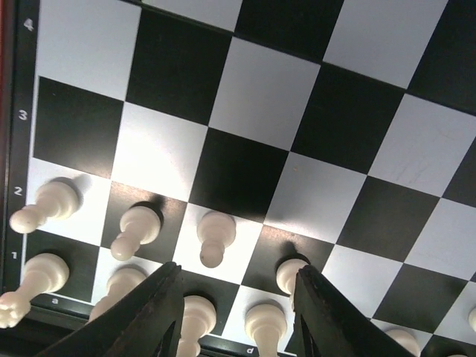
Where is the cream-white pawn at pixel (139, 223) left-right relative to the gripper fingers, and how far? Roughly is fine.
4 cm left
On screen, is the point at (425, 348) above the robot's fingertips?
no
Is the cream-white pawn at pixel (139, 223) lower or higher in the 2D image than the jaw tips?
higher
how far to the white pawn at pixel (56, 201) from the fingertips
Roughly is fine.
approximately 8 cm
